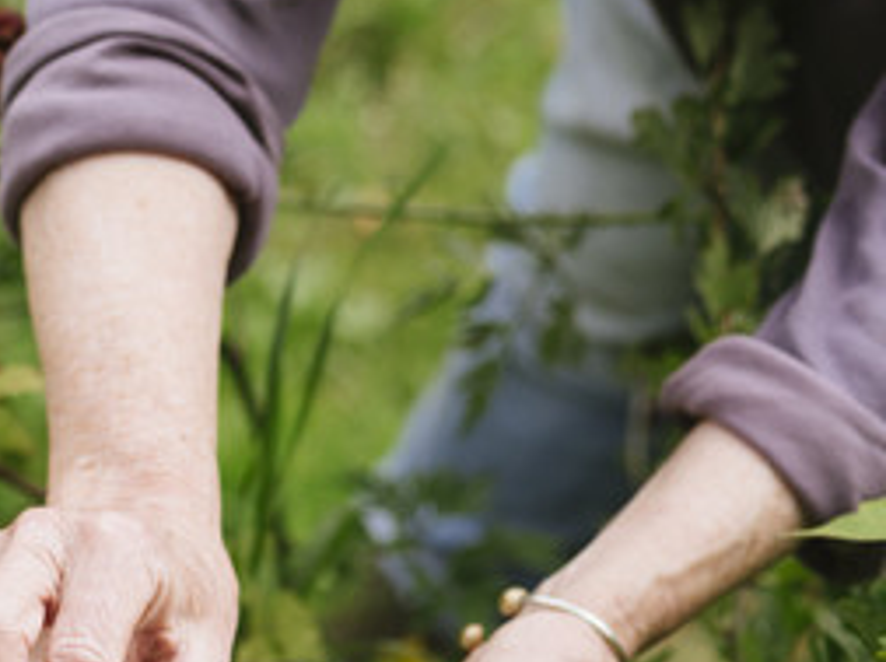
Depth to the silver bracelet located at <565, 607>, please. Don't use digits.
One hundred ten centimetres
